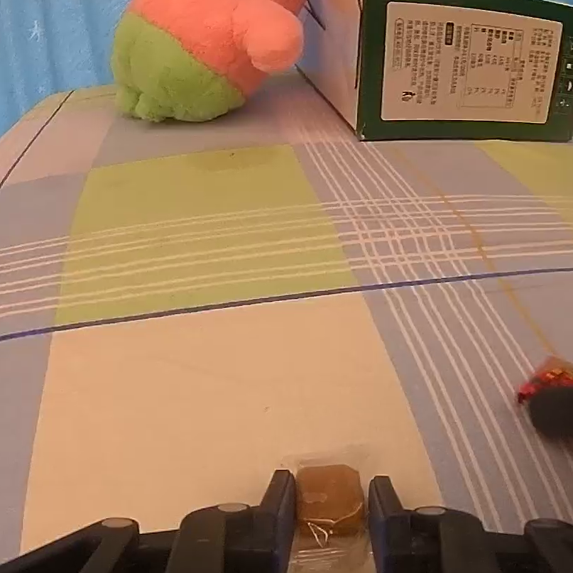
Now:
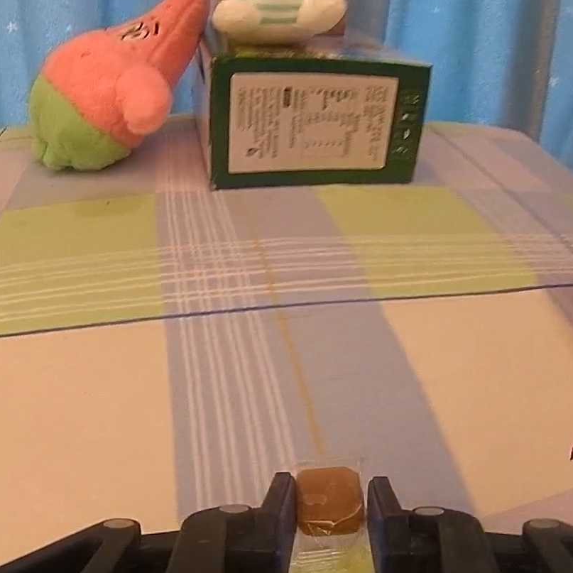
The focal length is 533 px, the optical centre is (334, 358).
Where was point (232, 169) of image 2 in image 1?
[385, 116]
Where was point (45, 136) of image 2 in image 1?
[137, 83]
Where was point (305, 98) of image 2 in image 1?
[469, 36]
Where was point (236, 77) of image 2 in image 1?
[392, 5]
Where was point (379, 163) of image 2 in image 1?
[542, 117]
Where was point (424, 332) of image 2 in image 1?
out of view
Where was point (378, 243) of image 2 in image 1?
[572, 203]
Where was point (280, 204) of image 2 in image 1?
[448, 158]
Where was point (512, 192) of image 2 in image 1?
out of view
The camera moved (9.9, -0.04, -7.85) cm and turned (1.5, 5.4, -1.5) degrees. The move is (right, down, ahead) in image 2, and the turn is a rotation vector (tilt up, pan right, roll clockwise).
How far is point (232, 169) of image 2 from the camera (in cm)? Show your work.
In image 1: (385, 116)
Lens distortion: too large to triangulate
Estimated depth ≈ 45.3 cm
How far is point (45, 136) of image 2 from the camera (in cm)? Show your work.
In image 1: (137, 83)
Lens distortion: too large to triangulate
Estimated depth ≈ 44.1 cm
